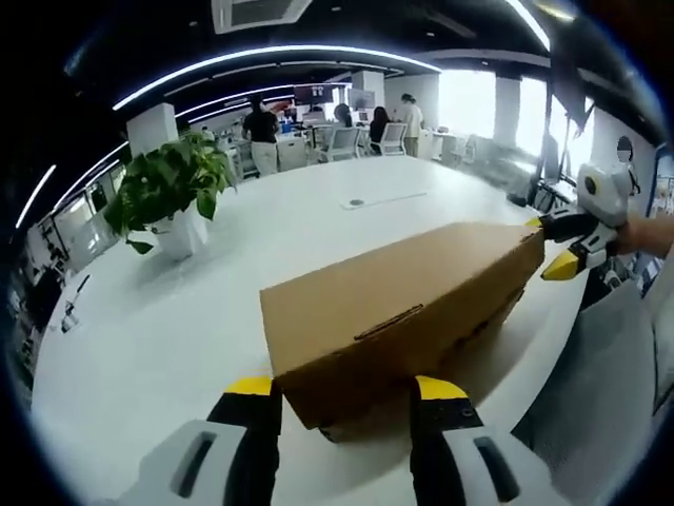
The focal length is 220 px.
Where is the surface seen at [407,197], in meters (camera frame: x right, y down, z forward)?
(0.183, -0.238, 0.636)

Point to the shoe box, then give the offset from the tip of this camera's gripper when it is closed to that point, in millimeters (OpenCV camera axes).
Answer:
[405,306], offset (32, -35, -16)

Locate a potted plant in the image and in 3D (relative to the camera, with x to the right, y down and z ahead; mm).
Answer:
[174, 185], at (-356, -185, 324)

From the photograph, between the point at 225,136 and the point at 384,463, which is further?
the point at 225,136

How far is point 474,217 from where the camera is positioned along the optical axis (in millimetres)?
539

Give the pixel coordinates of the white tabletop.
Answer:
[158,336]

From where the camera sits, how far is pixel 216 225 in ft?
1.91

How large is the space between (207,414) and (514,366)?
40.4cm

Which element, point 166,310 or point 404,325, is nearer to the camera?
point 404,325

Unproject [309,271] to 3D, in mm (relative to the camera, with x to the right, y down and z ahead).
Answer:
(-69, -7, 392)

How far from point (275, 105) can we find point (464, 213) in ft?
20.58

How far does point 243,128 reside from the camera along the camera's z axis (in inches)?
79.56

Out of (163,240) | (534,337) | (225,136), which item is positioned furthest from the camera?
(225,136)

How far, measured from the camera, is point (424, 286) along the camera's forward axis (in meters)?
0.12

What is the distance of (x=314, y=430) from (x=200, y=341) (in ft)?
0.72

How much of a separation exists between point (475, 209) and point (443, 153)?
163.51 inches

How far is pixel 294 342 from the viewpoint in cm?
10.1

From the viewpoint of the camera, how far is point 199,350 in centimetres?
26.6

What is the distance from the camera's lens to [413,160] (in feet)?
3.53

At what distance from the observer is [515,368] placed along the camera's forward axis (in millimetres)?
217
